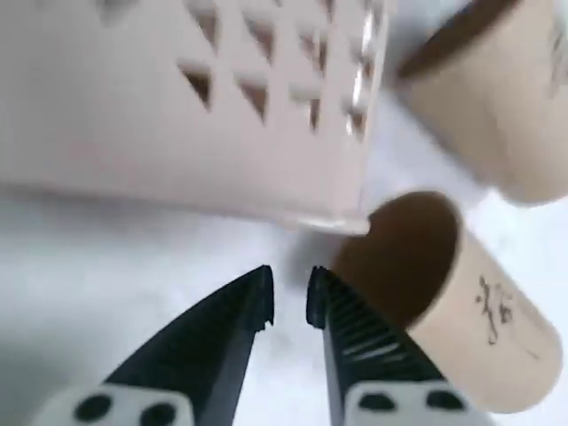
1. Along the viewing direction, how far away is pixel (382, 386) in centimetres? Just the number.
7.9
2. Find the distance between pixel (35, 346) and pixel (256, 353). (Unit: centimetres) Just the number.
9.3
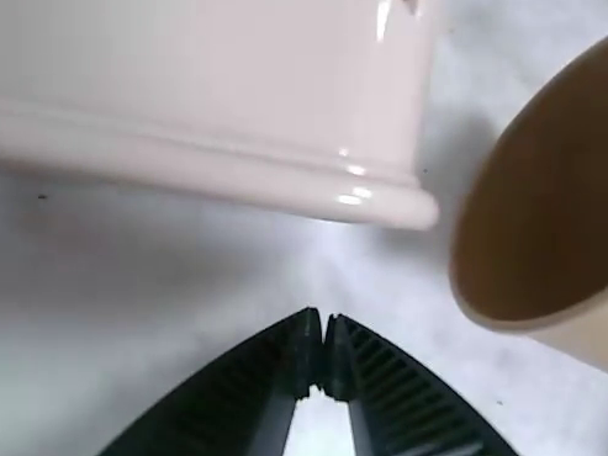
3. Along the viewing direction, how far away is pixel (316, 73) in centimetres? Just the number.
7.7
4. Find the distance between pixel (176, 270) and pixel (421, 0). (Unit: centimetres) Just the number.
9.3
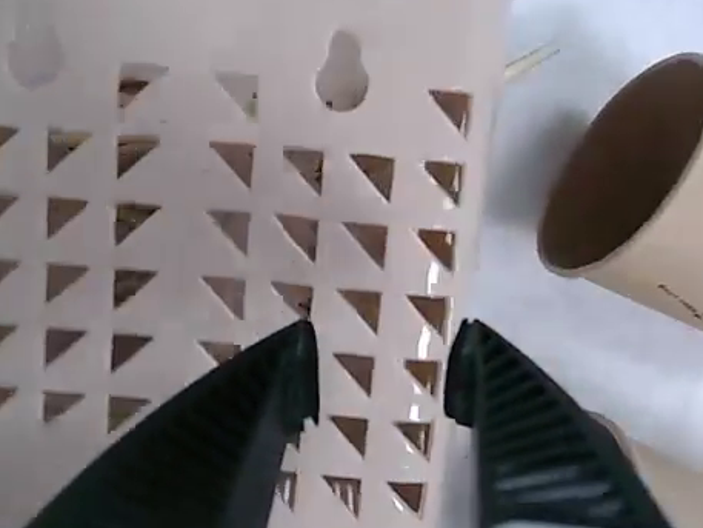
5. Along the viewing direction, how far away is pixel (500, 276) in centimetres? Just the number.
24.1
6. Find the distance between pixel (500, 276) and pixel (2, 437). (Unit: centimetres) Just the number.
15.9
